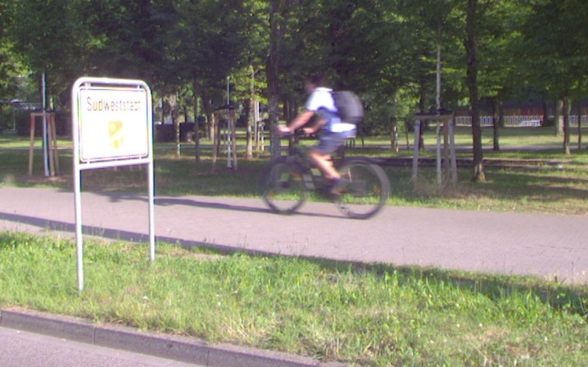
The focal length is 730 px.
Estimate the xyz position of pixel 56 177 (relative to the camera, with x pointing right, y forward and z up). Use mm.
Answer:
(-5200, 15540, 113)

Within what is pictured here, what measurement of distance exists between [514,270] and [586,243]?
1522 millimetres

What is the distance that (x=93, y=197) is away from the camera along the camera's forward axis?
477 inches

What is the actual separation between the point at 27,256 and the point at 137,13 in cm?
824

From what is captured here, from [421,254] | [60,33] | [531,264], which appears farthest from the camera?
[60,33]

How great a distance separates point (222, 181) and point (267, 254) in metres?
7.57

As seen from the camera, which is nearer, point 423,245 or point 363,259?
point 363,259

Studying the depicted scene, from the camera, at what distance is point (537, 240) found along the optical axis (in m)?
8.00

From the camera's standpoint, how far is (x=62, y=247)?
777 centimetres

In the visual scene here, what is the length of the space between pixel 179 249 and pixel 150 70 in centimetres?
735

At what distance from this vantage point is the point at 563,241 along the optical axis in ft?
25.8

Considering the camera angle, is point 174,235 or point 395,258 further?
point 174,235

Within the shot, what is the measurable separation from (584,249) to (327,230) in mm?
2746

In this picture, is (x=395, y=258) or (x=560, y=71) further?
(x=560, y=71)

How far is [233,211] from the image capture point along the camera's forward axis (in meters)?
10.2

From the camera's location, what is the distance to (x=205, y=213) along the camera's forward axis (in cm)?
1006

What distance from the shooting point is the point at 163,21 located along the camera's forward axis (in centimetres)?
1378

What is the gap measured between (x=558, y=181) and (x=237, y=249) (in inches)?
376

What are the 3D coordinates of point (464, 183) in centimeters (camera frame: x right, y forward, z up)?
(323, 1438, 3)

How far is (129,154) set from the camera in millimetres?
6497

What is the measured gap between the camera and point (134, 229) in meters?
8.96

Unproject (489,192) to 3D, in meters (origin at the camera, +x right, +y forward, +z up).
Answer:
(3.03, 11.76, -0.13)

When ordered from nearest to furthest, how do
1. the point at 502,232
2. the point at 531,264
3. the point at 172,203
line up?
the point at 531,264 < the point at 502,232 < the point at 172,203
